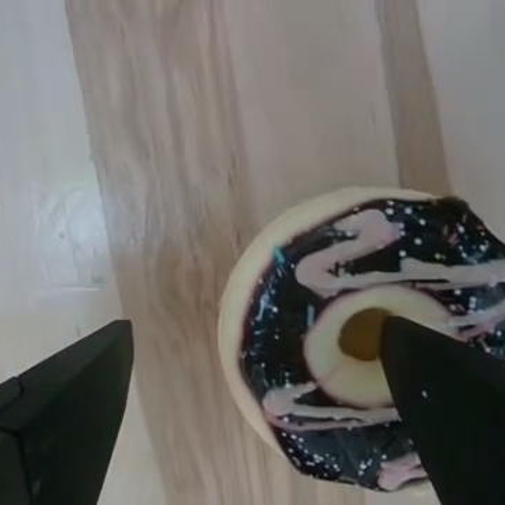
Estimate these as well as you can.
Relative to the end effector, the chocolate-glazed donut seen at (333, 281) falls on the right.
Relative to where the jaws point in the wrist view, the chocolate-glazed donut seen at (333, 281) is 0.012 m up.
